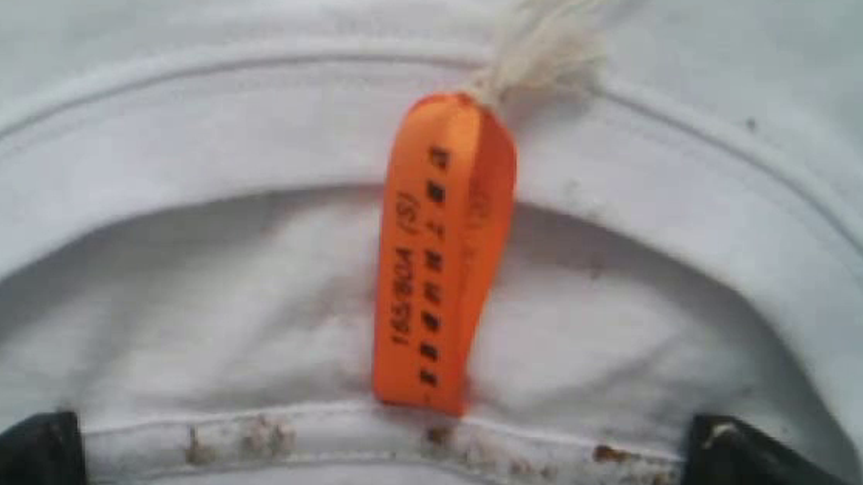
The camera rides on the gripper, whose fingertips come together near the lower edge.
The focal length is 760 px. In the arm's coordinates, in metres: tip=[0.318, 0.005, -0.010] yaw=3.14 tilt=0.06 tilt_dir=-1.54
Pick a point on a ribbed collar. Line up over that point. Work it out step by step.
Ribbed collar: pixel (351, 471)
Going straight down, the gripper lands at: (391, 453)
Error right in the picture: about -0.007 m
Error up in the picture: about -0.003 m
Picture right, in the arm's axes = (cos(yaw), sin(yaw)) = (cos(3.14), sin(3.14)) = (-1.000, 0.002)
Picture up, in the arm's axes = (-sin(yaw), cos(yaw)) = (-0.002, -1.000)
Move = error right * picture right + error up * picture up = -0.007 * (-1.000, 0.002) + (-0.003) * (-0.002, -1.000) = (0.007, 0.003) m
Target = tip + move = (0.318, 0.005) + (0.007, 0.003) = (0.325, 0.008) m
Length of the move = sqrt(0.007^2 + 0.003^2) = 0.008 m
Lined up to begin with (within 0.02 m)? 0.008 < 0.02, so yes
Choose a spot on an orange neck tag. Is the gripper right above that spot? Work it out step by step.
Orange neck tag: pixel (444, 257)
Going straight down, the gripper lands at: (391, 453)
Error right in the picture: about 0.007 m
Error up in the picture: about 0.036 m
Picture right, in the arm's axes = (cos(yaw), sin(yaw)) = (cos(3.14), sin(3.14)) = (-1.000, 0.002)
Picture up, in the arm's axes = (-sin(yaw), cos(yaw)) = (-0.002, -1.000)
Move = error right * picture right + error up * picture up = 0.007 * (-1.000, 0.002) + 0.036 * (-0.002, -1.000) = (-0.007, -0.036) m
Target = tip + move = (0.318, 0.005) + (-0.007, -0.036) = (0.311, -0.031) m
Length of the move = sqrt((-0.007)^2 + (-0.036)^2) = 0.037 m
Lined up (within 0.02 m)? 0.037 >= 0.02, so no
